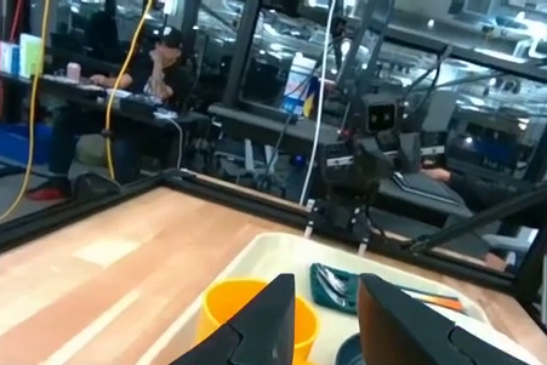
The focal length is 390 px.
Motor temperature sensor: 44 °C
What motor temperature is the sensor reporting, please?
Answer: 44 °C
What distance is the point at column 306, row 330 from the camera at?
Answer: 291mm
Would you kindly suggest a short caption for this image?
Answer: A robot gripper's view of a workbench in a busy lab.
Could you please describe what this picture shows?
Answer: A wooden tabletop with a pale tray of objects is seen past dark gripper fingers, with a person in dark clothing and a cap sitting at a desk in the background of an indoor workspace.
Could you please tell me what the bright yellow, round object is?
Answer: It looks like a yellow cup or bowl.
quick one: wrist camera frame, up or down for the fingers to point at the point at column 306, row 330
Answer: down
